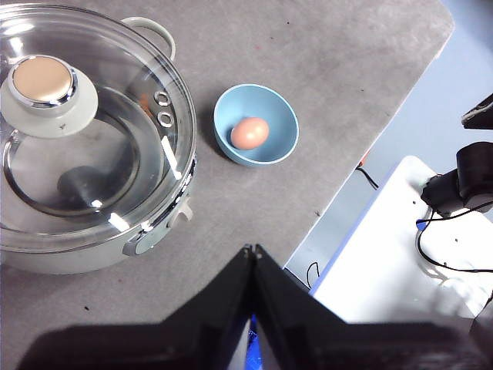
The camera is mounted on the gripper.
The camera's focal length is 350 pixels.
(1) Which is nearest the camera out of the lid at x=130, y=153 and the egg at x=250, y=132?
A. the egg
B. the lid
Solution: B
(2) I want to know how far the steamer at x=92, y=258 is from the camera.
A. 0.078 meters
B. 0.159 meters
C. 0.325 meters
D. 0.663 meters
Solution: C
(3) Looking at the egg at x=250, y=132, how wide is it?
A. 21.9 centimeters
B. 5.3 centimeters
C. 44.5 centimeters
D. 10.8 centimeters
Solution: B
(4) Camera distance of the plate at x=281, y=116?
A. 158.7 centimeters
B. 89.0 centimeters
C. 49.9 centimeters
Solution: C
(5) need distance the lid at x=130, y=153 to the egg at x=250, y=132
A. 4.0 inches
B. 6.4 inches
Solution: B
